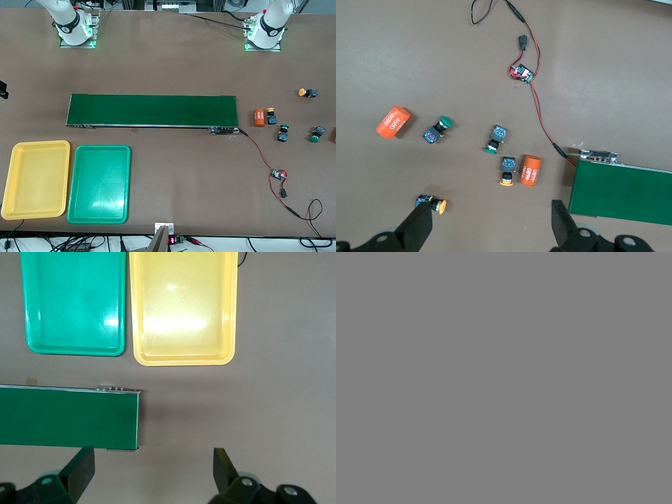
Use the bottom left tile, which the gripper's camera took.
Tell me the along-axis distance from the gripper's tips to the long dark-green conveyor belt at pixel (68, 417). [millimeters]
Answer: Close to 339 mm.
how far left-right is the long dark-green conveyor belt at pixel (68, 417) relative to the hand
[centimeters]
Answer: 23.9 cm to the left or so.
